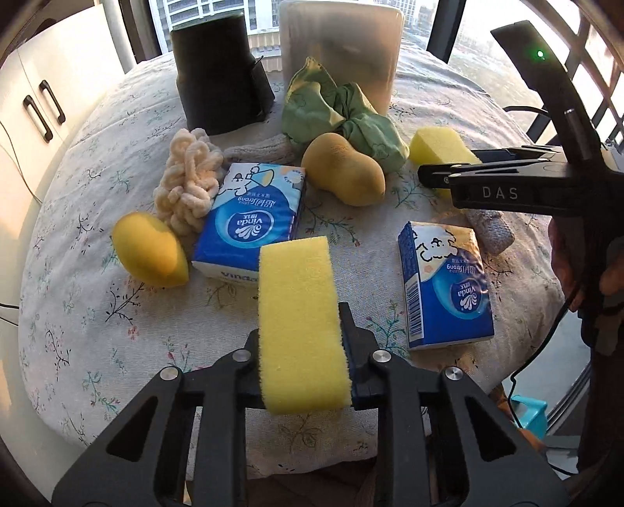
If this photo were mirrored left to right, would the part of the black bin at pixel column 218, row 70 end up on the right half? Yes.
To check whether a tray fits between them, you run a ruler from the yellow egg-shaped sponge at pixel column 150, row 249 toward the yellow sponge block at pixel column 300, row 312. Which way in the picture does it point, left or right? Right.
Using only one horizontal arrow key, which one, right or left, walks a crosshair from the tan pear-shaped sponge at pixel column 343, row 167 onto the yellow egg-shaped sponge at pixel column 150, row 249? Left.
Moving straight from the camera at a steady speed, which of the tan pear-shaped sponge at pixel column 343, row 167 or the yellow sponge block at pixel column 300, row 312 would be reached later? The tan pear-shaped sponge.
